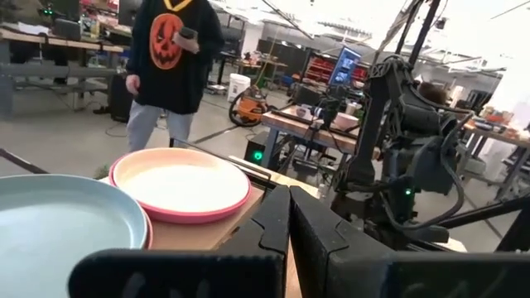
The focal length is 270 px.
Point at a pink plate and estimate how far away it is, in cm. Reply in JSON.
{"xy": [183, 182], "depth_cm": 40.6}
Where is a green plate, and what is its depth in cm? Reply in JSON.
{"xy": [58, 223], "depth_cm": 24.8}
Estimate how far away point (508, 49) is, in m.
4.130
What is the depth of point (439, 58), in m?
4.606
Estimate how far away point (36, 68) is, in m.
2.770
